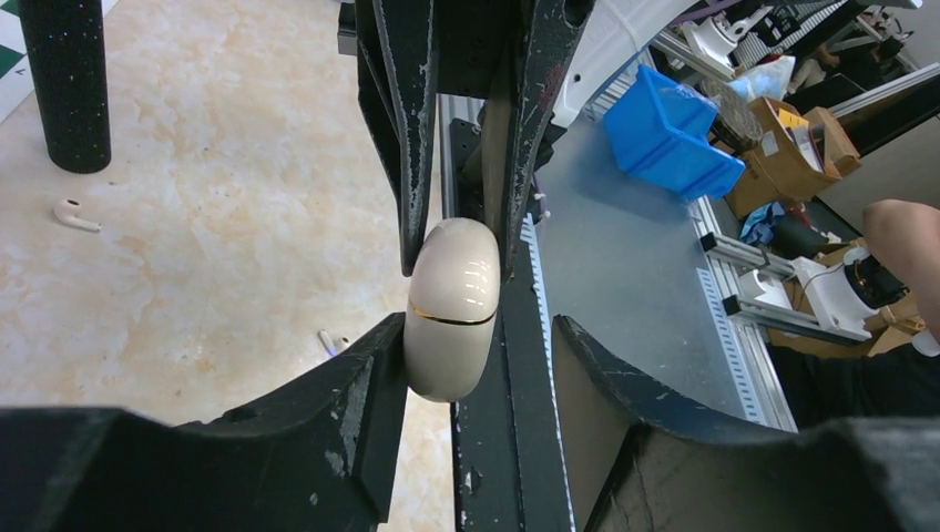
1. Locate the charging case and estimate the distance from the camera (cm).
column 448, row 311, 11.2 cm
